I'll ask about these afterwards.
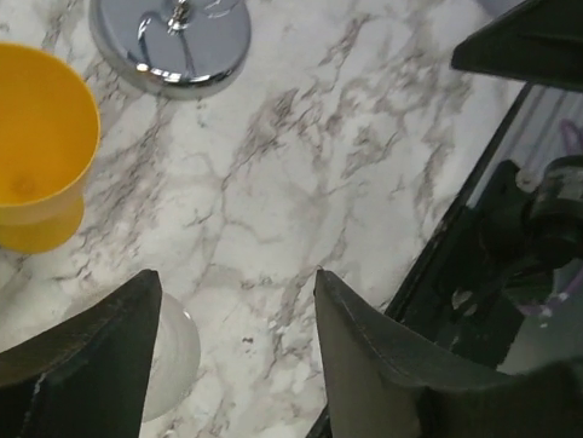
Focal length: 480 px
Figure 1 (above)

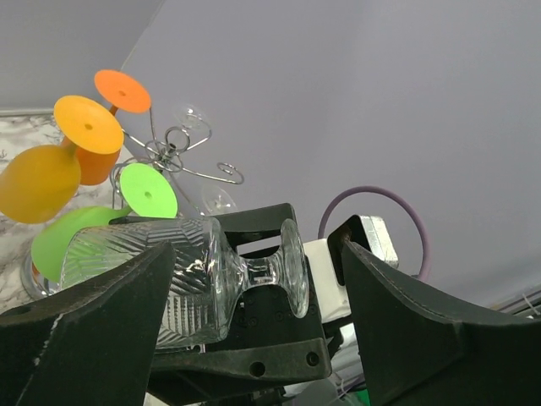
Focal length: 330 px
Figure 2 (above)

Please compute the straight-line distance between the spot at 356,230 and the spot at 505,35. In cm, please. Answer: 57.9 cm
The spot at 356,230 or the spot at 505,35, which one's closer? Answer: the spot at 356,230
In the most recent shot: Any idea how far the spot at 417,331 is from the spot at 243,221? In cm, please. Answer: 17.1 cm
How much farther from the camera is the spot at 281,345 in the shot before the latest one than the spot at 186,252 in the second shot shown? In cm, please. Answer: 24.8 cm
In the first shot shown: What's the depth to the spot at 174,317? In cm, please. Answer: 38.2 cm
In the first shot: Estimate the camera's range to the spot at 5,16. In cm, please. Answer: 37.4 cm
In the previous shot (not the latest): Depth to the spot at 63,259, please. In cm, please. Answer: 35.5 cm
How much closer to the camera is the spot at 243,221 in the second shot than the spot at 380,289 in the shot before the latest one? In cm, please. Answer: 23.6 cm
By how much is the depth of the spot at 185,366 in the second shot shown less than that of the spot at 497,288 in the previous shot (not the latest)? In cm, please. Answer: 34.9 cm
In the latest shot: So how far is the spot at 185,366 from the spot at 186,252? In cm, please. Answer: 5.9 cm
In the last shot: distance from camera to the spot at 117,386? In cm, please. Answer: 9.5 cm
